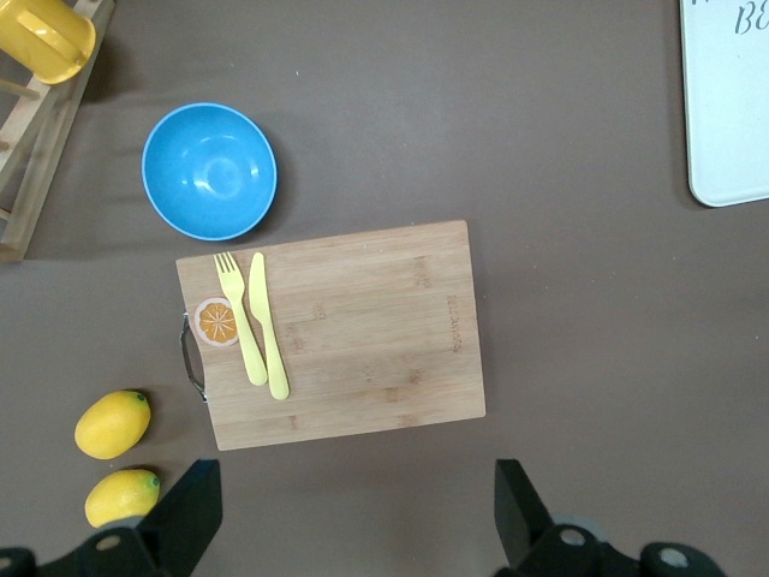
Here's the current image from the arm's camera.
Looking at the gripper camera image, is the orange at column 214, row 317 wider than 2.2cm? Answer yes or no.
yes

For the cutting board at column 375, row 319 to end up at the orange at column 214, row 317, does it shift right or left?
left

